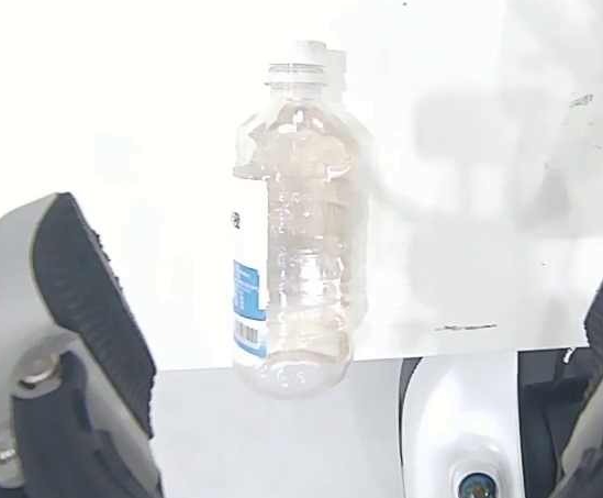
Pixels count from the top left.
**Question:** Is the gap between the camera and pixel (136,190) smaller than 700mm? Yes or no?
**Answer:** yes

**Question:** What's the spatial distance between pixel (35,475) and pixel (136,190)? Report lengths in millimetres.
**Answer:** 263

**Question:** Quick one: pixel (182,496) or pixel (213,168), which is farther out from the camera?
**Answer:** pixel (182,496)

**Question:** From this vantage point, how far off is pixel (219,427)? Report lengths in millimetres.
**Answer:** 1067

